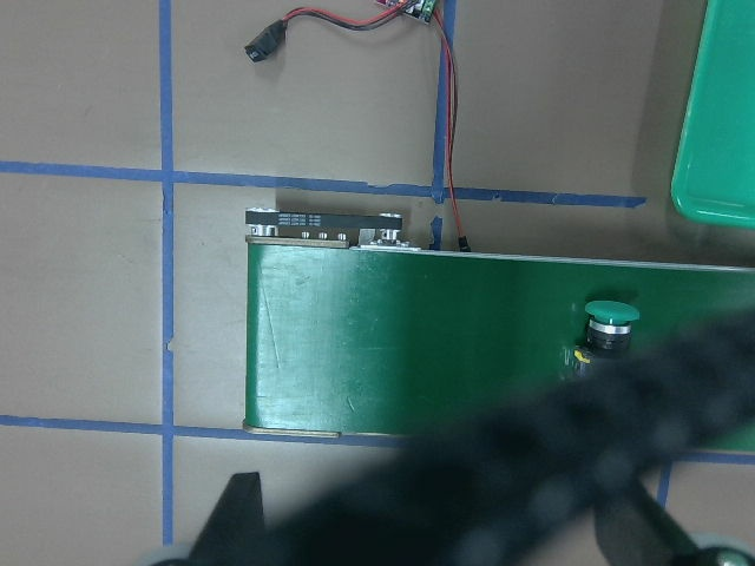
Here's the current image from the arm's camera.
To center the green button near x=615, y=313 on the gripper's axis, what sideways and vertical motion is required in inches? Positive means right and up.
(6.4, 0.3)
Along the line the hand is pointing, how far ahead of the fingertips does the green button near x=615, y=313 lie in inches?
10.0
